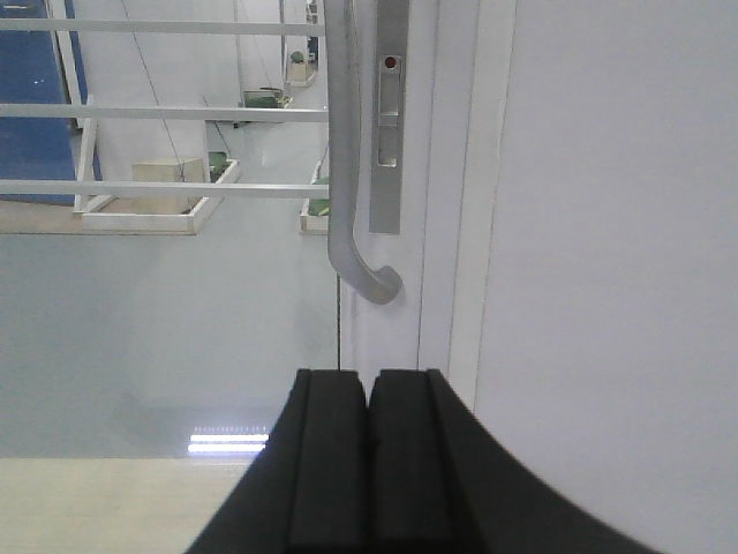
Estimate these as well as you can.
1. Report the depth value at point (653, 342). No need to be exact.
56 cm
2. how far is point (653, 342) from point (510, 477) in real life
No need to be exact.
55 cm
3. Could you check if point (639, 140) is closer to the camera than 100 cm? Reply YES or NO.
YES
